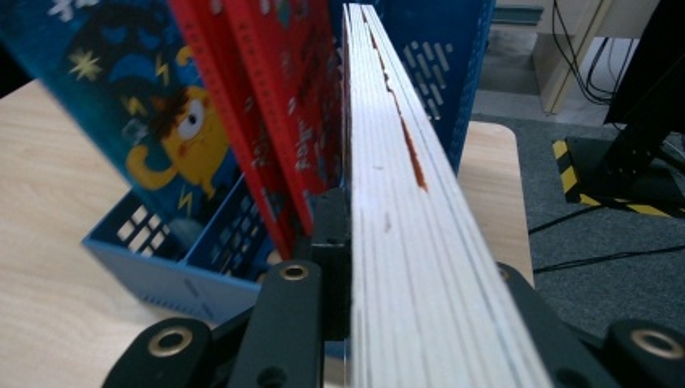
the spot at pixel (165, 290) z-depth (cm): 26.6
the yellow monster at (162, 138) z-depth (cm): 25.7
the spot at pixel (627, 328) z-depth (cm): 6.3
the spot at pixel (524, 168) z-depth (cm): 128.6
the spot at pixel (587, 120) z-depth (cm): 146.4
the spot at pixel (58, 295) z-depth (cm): 31.9
